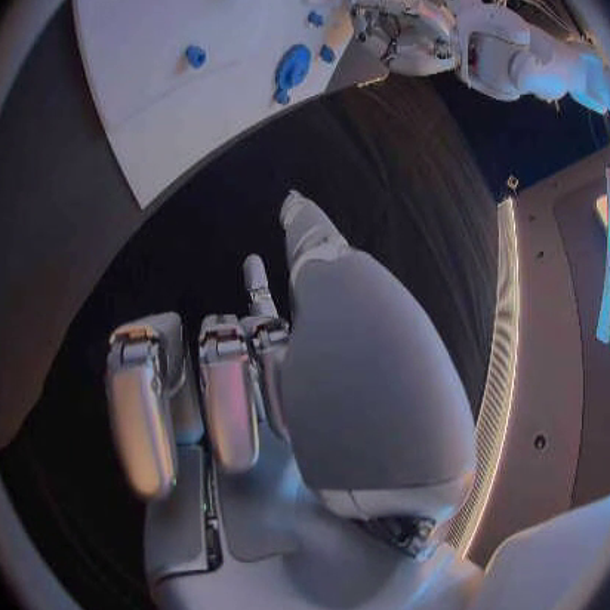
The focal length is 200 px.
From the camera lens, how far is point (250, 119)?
24.1cm

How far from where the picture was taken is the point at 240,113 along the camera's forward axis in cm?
21.3

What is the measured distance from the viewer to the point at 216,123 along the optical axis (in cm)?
19.4

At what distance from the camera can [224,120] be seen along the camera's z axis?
0.658ft

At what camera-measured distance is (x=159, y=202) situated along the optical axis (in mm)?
214

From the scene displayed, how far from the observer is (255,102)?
219 millimetres

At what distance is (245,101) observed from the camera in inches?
7.88

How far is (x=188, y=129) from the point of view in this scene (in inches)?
6.42
